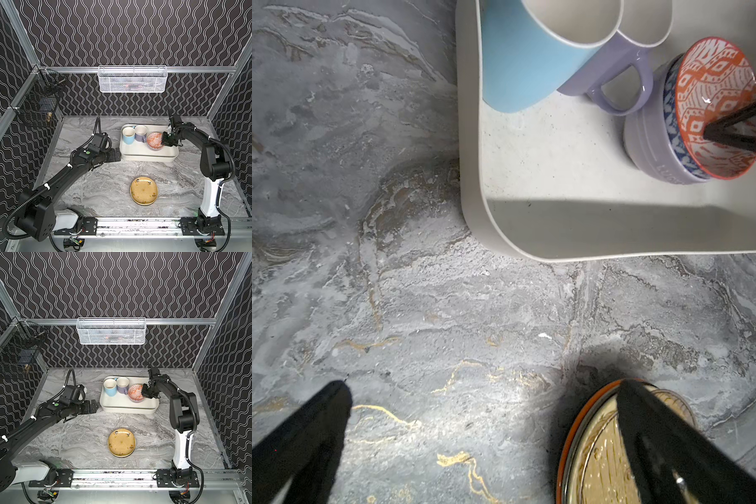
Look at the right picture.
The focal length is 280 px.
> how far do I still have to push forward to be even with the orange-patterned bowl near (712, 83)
25.2 centimetres.
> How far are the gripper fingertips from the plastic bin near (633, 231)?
27.8 centimetres.
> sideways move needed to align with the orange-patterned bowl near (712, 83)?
Right: 23.2 centimetres.
